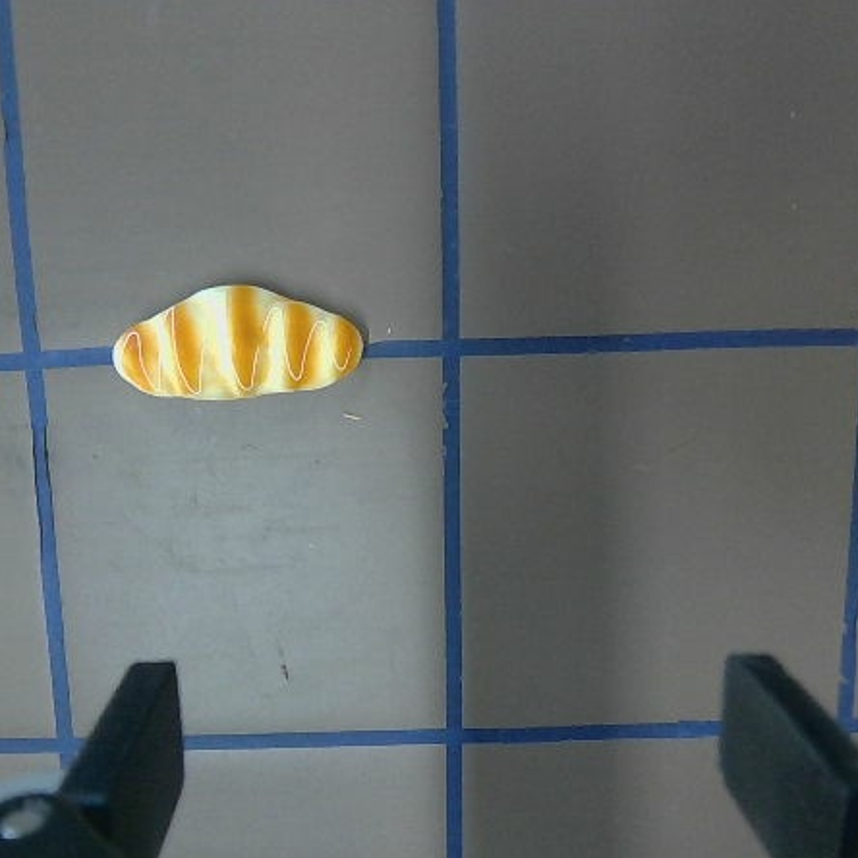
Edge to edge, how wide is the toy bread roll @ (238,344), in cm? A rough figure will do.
6cm.
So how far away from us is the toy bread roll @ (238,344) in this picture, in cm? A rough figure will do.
49cm.
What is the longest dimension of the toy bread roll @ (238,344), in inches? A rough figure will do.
5in.
